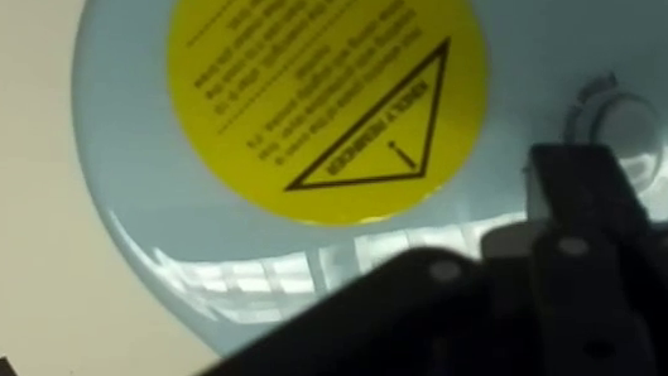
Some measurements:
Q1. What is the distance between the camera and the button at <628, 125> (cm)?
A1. About 17.3cm.

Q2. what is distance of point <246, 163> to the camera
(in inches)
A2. About 7.6in from the camera.

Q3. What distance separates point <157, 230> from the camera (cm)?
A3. I'd say 20.5cm.

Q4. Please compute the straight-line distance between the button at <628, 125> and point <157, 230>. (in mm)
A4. Around 101mm, point to point.

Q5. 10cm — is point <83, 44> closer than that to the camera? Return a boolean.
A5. false

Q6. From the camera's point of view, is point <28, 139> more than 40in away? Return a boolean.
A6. false

